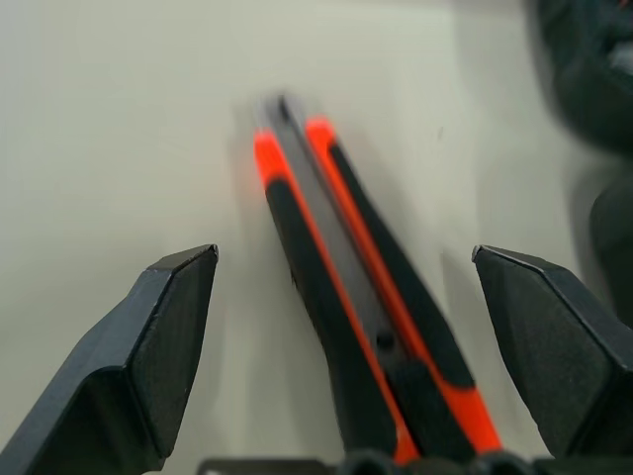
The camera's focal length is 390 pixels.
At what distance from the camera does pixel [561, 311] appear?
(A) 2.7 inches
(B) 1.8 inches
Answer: (A)
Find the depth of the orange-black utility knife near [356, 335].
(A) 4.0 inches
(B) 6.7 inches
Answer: (A)
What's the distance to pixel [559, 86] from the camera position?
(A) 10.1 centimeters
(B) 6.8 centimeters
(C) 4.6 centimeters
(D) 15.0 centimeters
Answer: (D)
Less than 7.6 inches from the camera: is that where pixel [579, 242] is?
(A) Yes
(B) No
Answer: (A)
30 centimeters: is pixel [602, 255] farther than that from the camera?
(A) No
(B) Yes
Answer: (A)
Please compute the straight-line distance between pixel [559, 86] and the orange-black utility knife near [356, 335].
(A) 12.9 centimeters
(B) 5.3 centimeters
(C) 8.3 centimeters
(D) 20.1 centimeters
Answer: (A)
